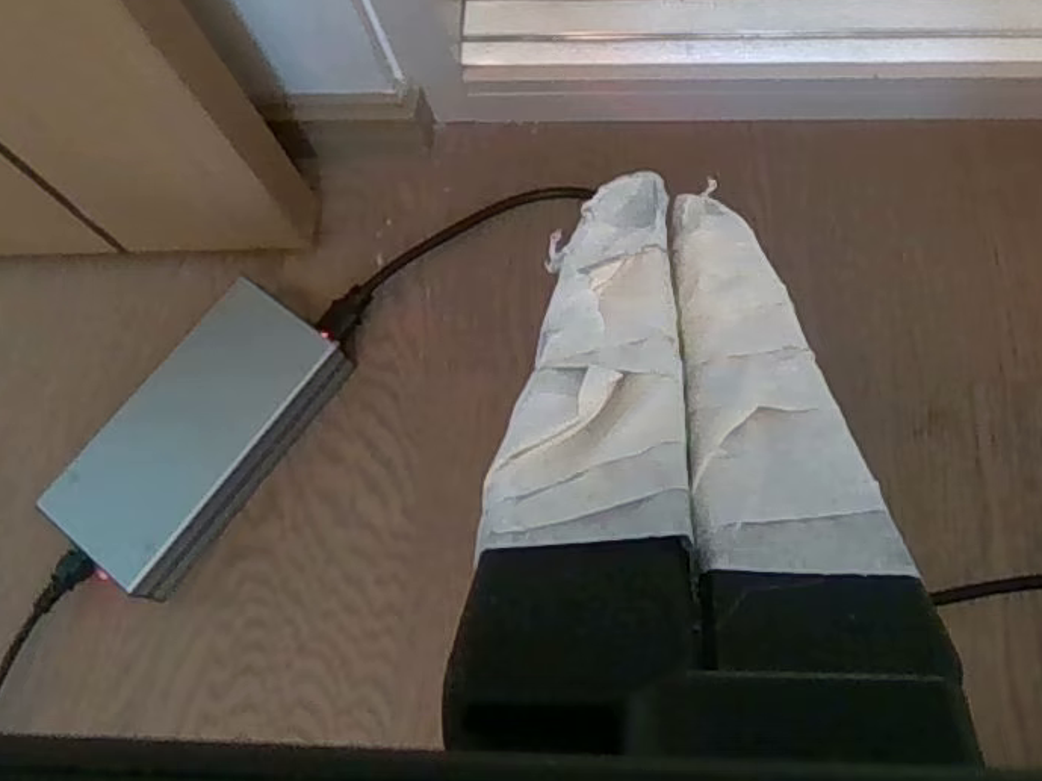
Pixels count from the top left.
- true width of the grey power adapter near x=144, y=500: 10.9 cm
